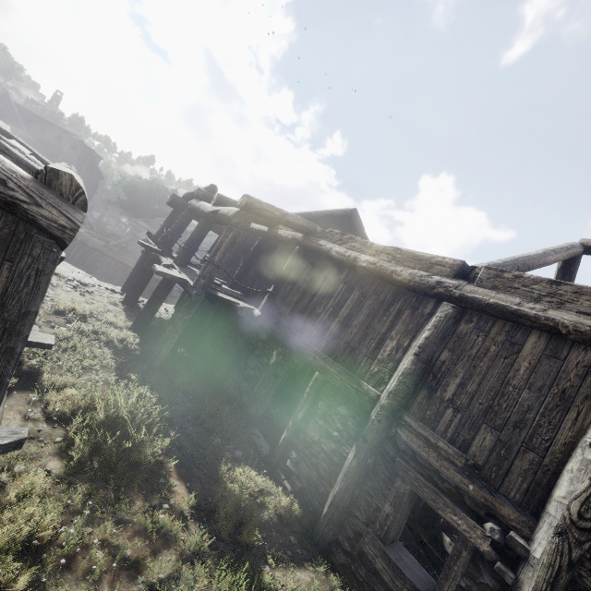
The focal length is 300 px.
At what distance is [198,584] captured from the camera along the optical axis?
3316mm

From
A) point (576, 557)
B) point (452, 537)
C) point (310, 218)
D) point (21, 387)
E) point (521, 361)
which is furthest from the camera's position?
point (310, 218)

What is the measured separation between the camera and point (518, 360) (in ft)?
14.0

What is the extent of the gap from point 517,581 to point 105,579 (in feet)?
14.9

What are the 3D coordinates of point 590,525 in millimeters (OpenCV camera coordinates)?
(3186, 2488, 3191)

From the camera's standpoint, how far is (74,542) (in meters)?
3.10

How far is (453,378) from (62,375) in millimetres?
7010

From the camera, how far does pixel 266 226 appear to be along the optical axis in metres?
10.6

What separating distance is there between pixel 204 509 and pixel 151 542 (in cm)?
90

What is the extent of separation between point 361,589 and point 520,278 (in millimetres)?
5307

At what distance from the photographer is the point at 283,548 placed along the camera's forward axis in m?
4.59

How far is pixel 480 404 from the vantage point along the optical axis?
14.3 feet

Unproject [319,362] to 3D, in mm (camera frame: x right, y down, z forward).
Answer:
(547, 1496, 6602)

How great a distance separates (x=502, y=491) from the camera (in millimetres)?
3852

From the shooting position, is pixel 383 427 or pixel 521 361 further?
pixel 383 427

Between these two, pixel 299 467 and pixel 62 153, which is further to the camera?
pixel 62 153

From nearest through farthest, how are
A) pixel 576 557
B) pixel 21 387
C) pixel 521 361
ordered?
pixel 576 557
pixel 521 361
pixel 21 387

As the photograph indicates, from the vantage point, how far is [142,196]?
53250mm

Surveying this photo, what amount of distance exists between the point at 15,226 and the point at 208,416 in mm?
5272

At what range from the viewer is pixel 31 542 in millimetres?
3002

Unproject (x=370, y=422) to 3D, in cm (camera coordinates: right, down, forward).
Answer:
(131, 222, 516)

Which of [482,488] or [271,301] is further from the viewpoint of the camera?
[271,301]

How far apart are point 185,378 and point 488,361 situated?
686 centimetres
